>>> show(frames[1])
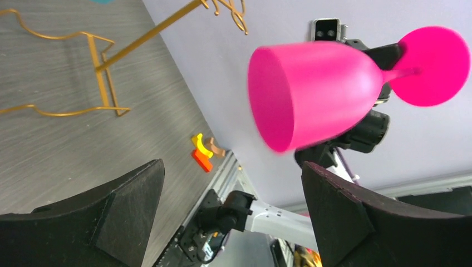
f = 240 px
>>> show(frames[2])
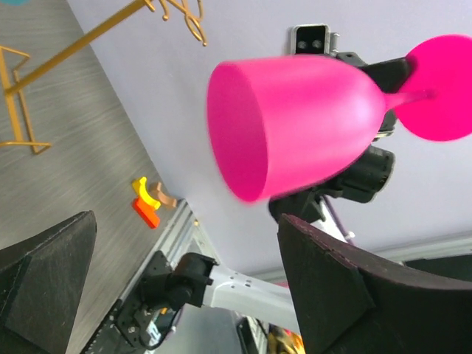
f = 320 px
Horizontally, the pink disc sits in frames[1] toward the right.
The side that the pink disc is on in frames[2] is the right.
